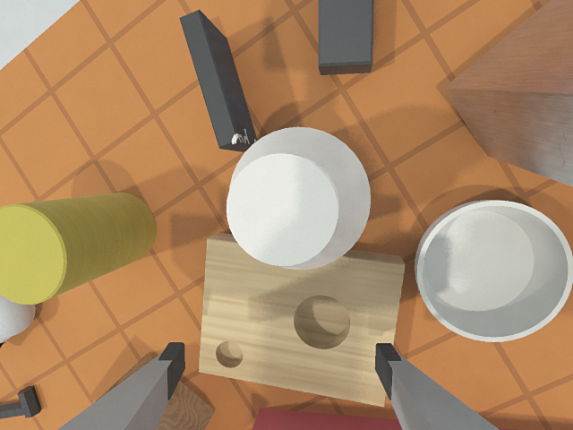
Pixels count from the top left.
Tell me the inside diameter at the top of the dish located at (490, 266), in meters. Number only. 0.063
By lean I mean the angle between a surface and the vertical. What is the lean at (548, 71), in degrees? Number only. 17
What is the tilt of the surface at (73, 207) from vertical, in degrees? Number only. 0
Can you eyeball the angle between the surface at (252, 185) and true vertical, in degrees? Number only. 90
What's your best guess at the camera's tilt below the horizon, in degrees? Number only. 78
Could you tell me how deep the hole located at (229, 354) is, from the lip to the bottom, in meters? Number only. 0.008
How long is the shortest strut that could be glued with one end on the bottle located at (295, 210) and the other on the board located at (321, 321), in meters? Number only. 0.006
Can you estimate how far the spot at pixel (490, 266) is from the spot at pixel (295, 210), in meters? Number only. 0.143
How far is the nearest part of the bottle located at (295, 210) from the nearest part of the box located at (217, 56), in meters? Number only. 0.014
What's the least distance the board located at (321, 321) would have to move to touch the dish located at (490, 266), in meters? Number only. 0.005
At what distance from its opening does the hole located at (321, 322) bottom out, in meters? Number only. 0.014
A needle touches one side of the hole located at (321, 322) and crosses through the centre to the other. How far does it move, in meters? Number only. 0.030
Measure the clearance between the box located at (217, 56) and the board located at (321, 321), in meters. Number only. 0.048
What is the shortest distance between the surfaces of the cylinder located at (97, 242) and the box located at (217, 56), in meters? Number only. 0.067
